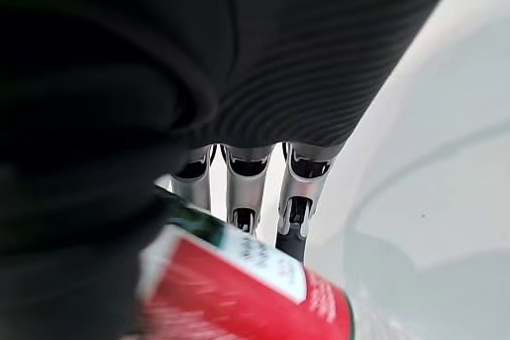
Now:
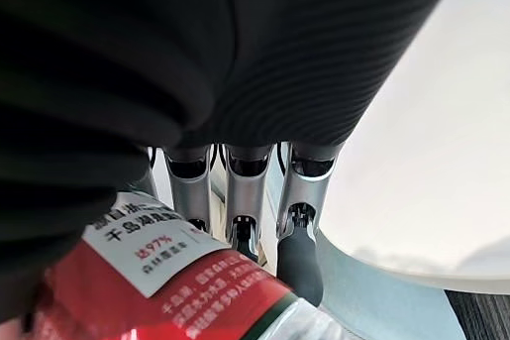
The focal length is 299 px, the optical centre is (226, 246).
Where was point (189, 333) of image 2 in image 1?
moved
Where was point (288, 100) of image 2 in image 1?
on the gripper
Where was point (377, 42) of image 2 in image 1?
on the gripper
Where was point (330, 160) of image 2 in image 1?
on the gripper
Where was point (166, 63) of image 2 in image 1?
on the gripper
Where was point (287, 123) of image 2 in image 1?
on the gripper
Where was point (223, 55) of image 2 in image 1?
on the gripper
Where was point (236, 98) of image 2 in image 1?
on the gripper
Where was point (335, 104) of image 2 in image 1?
on the gripper
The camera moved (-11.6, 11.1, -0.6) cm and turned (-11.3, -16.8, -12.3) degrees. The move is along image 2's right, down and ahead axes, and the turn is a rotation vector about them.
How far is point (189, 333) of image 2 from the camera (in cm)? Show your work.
Same point in image 1: it moved, so can't triangulate
Estimated depth ~ 6.1 cm
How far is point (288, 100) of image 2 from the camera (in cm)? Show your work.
Same point in image 1: it moves with the camera, so can't triangulate
Estimated depth ~ 6.5 cm
